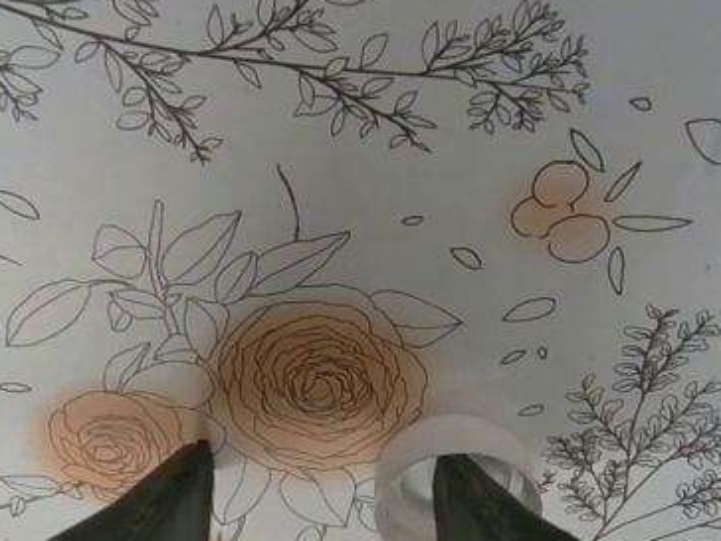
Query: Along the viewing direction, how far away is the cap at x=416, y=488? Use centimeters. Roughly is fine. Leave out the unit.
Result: 15
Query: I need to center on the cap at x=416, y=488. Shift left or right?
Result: right
